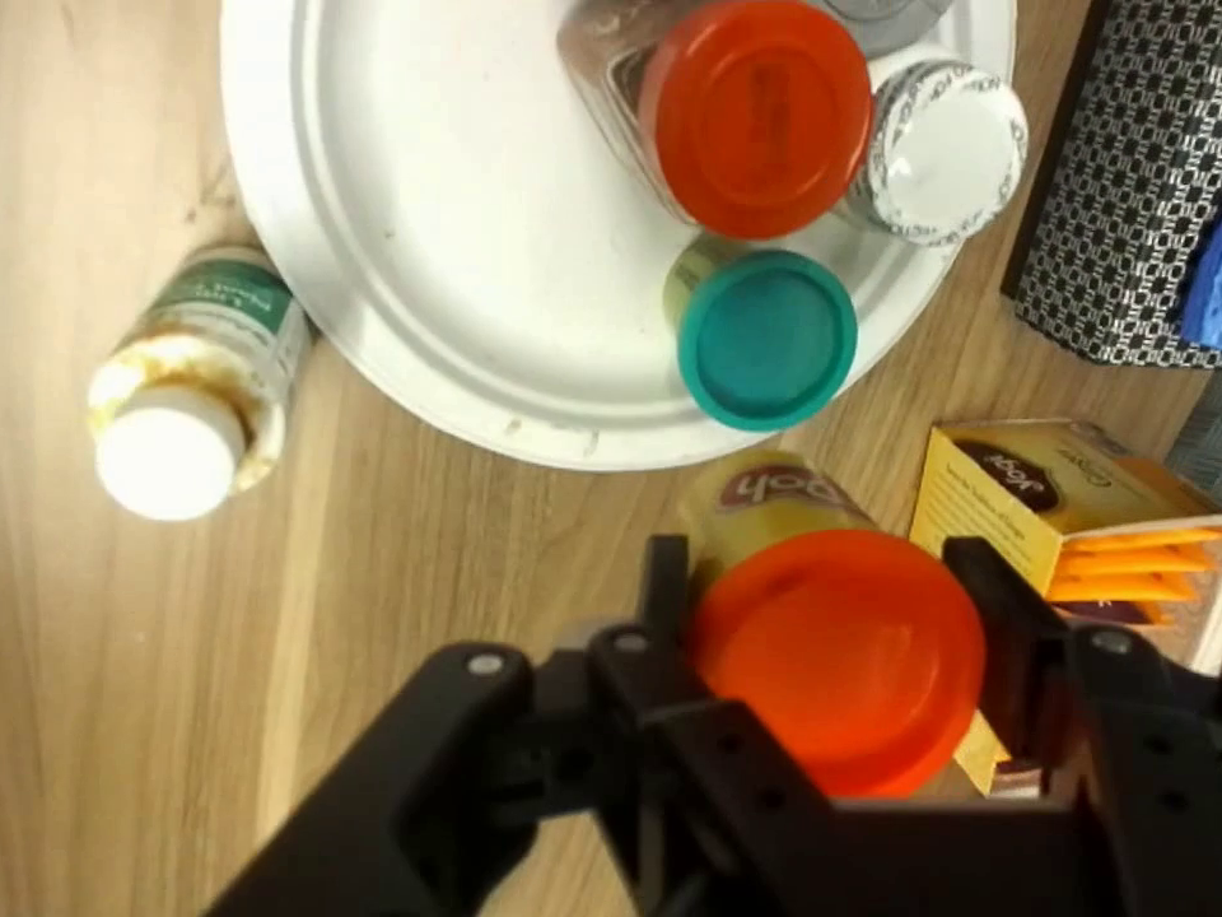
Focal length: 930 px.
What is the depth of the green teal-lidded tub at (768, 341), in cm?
26.4
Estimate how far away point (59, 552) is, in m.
0.30
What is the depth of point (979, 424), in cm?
35.3
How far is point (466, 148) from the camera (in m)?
0.27
